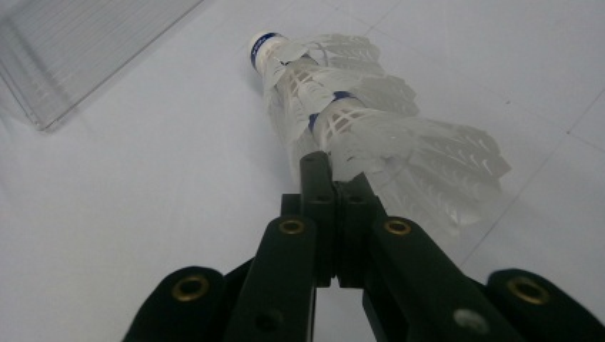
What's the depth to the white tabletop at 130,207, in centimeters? Approximately 17.9 cm.
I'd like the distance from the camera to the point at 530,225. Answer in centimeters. The depth is 13.7 cm.
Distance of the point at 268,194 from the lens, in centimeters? Depth: 16.6 cm.
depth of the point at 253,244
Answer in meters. Its depth is about 0.158 m.
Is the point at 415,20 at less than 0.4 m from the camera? yes
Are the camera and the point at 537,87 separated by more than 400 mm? no
